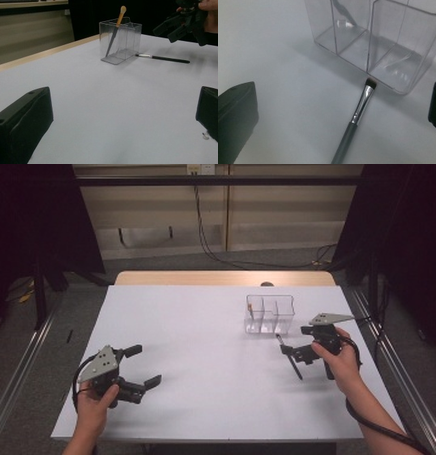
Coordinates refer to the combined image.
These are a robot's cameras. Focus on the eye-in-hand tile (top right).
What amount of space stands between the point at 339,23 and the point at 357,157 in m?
0.112

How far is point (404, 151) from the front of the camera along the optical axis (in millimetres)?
134

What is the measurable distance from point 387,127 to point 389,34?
0.075 m

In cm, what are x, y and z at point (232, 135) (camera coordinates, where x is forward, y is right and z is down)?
(6.5, -3.5, 2.0)

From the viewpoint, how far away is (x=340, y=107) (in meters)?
0.162

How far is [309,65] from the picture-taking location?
19.6 centimetres

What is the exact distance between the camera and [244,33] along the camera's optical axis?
0.244 m

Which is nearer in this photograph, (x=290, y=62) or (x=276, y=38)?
(x=290, y=62)

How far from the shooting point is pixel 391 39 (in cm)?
12.4

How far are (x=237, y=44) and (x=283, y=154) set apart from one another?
16.2 centimetres

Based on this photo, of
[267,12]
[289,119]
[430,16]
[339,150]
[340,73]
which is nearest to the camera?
[430,16]

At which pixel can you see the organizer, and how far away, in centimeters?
(382,28), 12.4 centimeters

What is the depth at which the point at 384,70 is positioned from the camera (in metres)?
0.154

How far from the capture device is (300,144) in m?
0.146

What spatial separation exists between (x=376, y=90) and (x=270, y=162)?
4.36 inches

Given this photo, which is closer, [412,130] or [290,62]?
[412,130]

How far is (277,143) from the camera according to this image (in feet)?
0.490

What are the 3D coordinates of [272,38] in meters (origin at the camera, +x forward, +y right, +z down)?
(0.231, -0.072, -0.058)
